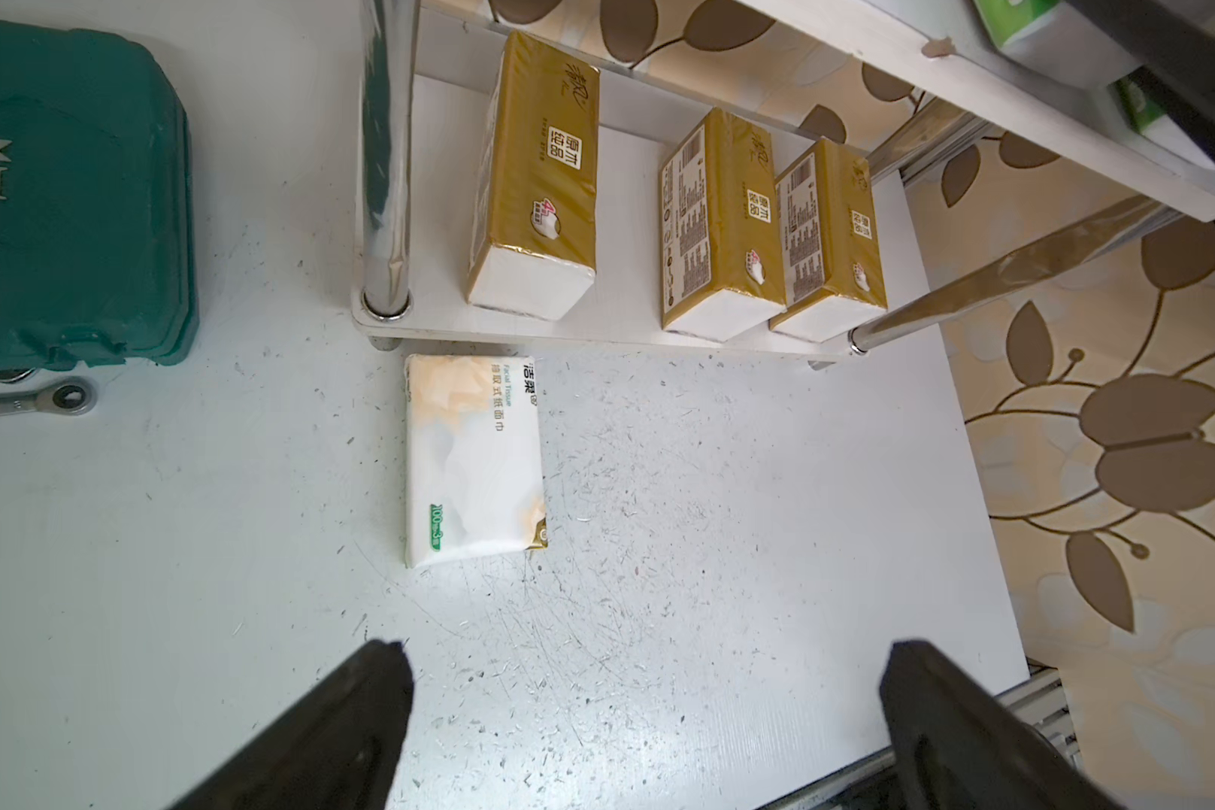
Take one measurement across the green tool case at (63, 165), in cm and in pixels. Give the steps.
Real size: about 18.7 cm
Edge pixels: (63, 31), (63, 369)
Size in pixels = 369 - 31 = 338 px
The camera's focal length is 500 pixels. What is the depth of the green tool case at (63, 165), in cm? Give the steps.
Depth = focal length * real size / size in pixels = 500 * 18.7 / 338 = 27.7 cm
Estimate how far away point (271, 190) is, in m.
0.380
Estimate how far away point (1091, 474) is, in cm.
64.0
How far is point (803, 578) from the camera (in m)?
0.511
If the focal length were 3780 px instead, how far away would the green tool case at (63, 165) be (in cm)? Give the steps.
Depth = focal length * real size / size in pixels = 3780 * 18.7 / 338 = 209.1 cm
